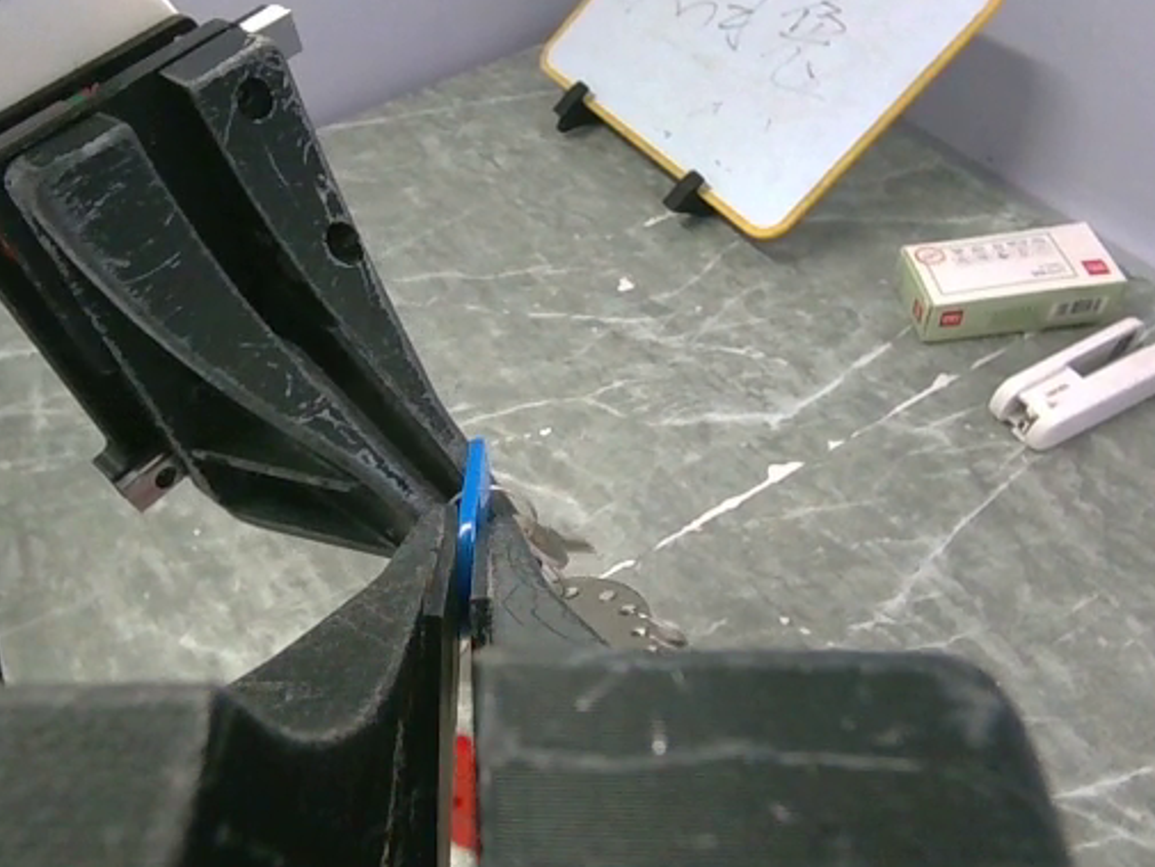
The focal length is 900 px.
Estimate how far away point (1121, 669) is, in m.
0.410
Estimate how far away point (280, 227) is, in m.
0.178
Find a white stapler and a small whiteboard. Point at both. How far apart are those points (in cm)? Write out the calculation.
White stapler: at (1092, 380), depth ≈ 48.2 cm
Small whiteboard: at (765, 26), depth ≈ 63.5 cm
Gap across the image ≈ 29.1 cm
Depth gap = 63.5 - 48.2 = 15.3 cm
Straight-line distance = sqrt(gap across the image^2 + depth gap^2) = sqrt(29.1^2 + 15.3^2) = 32.9 cm
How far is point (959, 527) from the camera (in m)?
0.466
